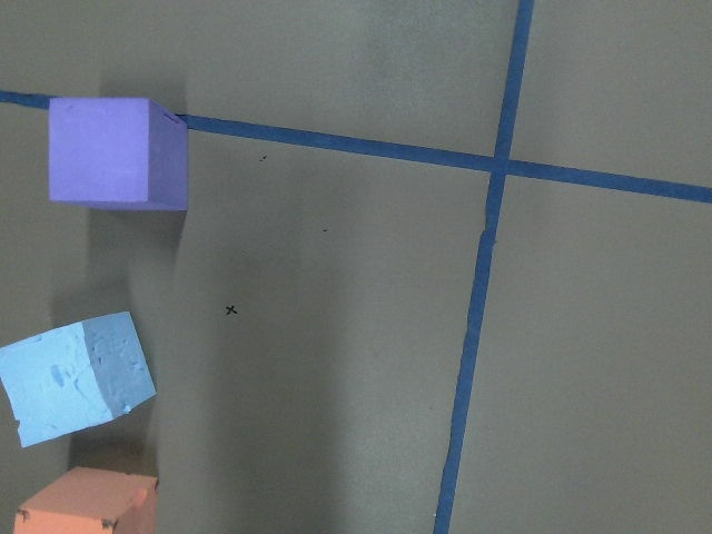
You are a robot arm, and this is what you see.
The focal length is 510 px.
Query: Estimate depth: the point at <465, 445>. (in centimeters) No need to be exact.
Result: 35 centimeters.
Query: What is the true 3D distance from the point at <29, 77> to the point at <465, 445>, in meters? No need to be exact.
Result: 0.39 meters.
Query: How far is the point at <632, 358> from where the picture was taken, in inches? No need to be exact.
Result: 14 inches.
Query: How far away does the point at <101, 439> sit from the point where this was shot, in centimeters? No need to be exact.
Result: 36 centimeters.
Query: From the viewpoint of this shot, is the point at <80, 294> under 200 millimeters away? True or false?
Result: False.
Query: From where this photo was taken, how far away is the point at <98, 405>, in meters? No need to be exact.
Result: 0.30 meters.
